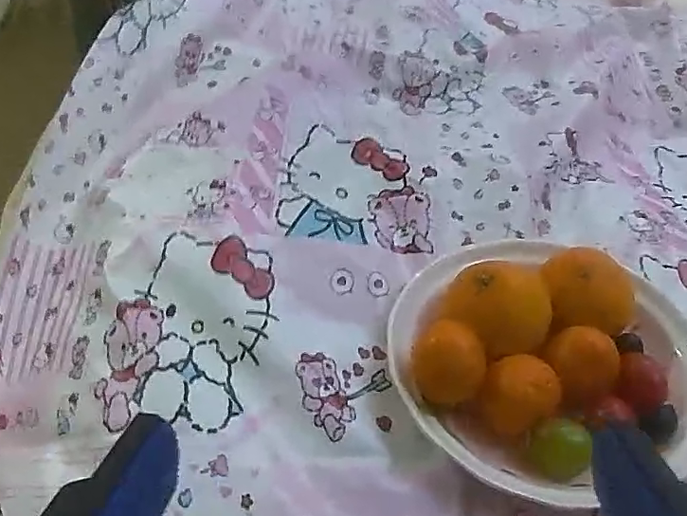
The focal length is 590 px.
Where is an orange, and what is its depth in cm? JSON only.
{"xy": [503, 302], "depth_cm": 30.5}
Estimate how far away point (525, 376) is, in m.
0.283
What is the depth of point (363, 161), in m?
0.439
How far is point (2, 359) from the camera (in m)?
0.306
